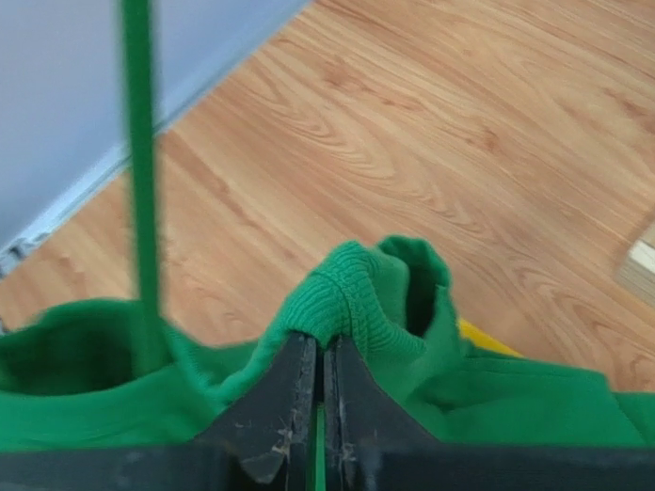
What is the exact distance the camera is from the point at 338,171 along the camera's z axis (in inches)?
24.08

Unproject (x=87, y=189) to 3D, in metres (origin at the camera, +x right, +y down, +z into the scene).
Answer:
(-0.277, -0.064, 0.700)

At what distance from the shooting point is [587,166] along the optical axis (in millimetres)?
557

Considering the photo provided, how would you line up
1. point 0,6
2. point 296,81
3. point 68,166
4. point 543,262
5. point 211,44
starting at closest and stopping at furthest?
point 543,262, point 0,6, point 296,81, point 68,166, point 211,44

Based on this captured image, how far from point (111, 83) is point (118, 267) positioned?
0.224m

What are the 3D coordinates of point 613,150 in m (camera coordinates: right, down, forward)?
(0.261, -0.087, 0.558)

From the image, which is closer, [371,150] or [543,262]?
[543,262]

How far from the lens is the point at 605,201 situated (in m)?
0.538

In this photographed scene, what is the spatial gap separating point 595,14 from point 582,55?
56mm

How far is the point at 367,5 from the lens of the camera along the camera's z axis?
0.704 m

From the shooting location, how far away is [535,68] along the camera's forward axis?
61.7 centimetres

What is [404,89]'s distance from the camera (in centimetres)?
64.1

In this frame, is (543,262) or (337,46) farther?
(337,46)

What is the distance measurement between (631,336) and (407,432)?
0.463 m

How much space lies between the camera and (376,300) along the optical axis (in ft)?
0.511

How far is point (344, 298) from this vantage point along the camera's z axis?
146mm

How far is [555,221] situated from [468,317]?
0.119m

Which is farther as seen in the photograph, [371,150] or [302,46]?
[302,46]

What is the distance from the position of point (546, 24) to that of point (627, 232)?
0.819 ft

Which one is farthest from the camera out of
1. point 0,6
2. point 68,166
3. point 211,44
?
point 211,44

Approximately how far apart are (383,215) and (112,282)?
0.280 metres

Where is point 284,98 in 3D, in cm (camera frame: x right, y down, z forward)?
(-4.6, -16.0, 67.0)

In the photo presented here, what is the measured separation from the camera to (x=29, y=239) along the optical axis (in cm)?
68.7
